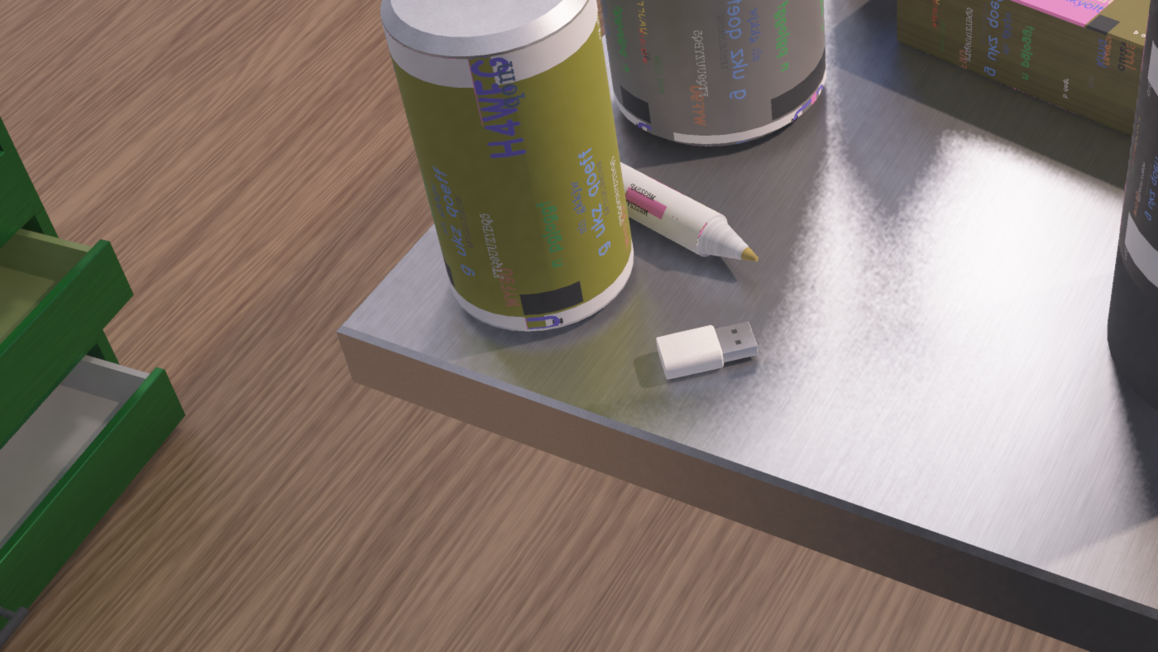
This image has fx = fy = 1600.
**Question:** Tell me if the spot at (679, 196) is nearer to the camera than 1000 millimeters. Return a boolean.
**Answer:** True

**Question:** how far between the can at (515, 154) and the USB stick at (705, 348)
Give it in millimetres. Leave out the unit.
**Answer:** 91

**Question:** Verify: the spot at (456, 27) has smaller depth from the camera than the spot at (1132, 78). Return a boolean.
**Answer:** True

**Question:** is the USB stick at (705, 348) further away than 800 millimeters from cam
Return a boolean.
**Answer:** False

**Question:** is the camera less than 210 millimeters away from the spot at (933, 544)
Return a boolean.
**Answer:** False

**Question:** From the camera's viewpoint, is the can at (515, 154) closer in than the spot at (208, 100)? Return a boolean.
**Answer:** True

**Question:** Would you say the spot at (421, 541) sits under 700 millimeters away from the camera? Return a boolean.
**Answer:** False

